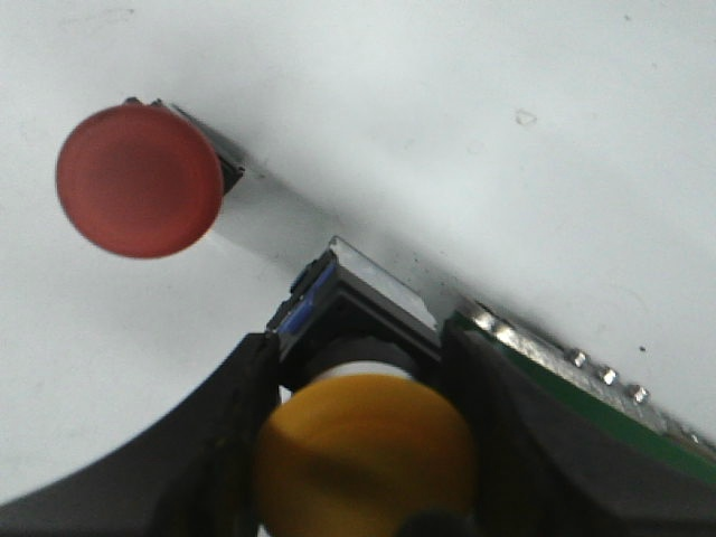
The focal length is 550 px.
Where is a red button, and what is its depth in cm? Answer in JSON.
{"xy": [140, 184], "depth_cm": 12.9}
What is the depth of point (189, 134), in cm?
13.0
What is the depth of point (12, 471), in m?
0.217
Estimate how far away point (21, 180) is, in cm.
19.4
